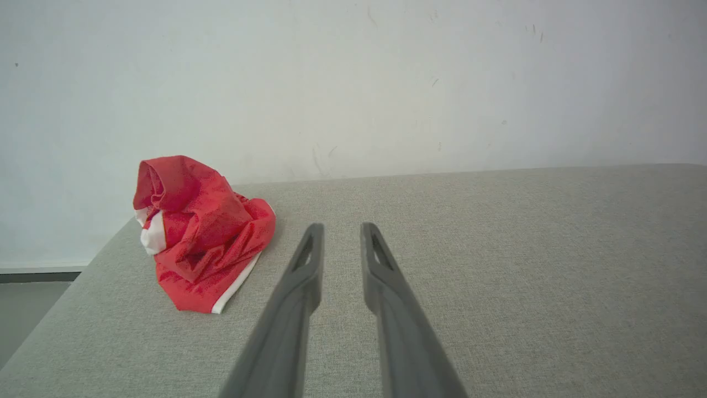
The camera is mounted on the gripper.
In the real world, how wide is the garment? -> The span of the garment from edge to edge is 14.2 centimetres.
